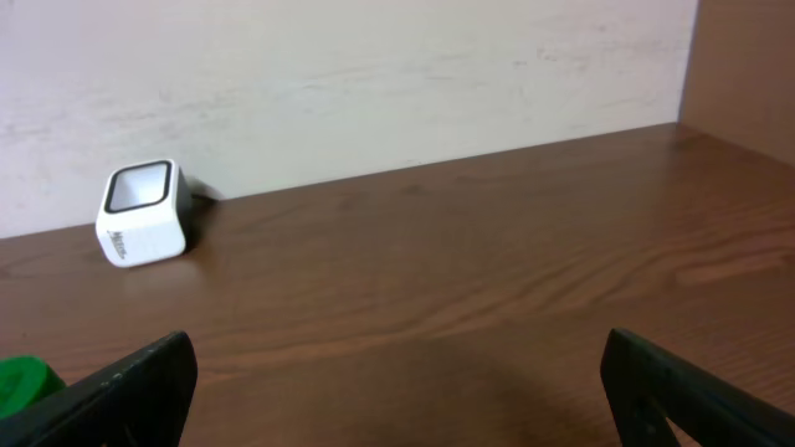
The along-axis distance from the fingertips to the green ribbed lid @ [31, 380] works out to 9.6 centimeters.
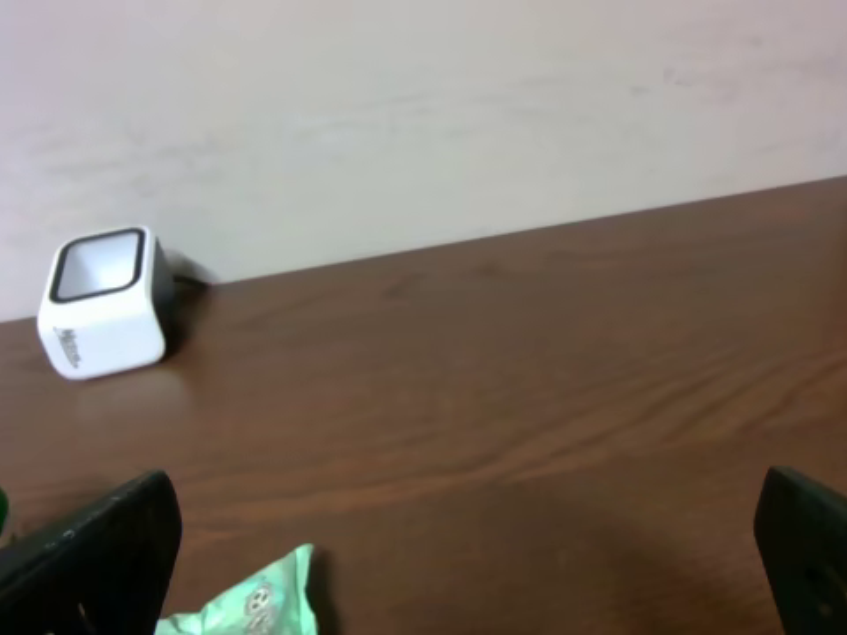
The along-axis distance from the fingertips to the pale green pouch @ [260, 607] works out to 10.1 centimeters.
